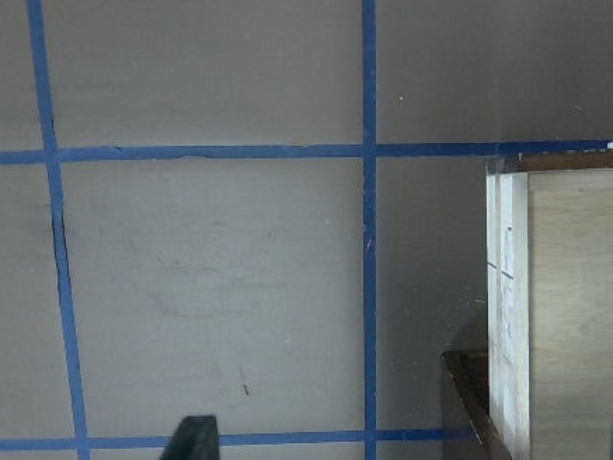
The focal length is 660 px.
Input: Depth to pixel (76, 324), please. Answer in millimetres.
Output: 535mm
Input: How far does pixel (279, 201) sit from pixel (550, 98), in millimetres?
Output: 221mm
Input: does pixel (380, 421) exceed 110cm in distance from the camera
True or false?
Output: false
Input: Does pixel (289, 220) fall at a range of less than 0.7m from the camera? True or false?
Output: true
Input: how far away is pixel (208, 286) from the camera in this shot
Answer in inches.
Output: 20.7in
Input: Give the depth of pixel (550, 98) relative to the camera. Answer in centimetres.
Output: 48.9cm
